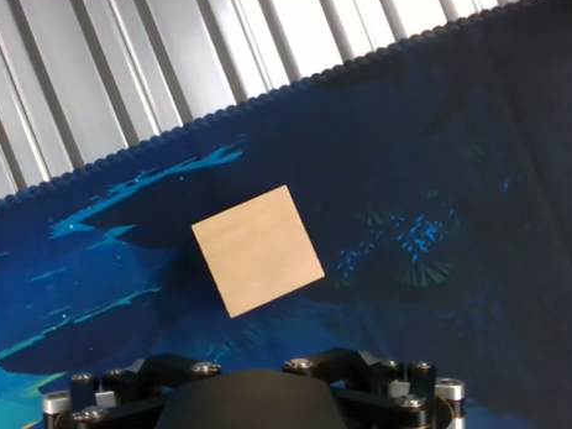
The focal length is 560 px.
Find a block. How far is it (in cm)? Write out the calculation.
Location: (246, 236)
Edges: (211, 271), (306, 231)
Size in pixels = √((306 - 211)² + (271 - 231)²) = 103 px
Actual size ≈ 5.8 cm
Distance = focal length × actual size / size in pixels = 560 × 5.8 / 103 = 31.5 cm
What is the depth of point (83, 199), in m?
0.386
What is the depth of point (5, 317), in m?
0.380
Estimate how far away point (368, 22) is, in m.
0.401
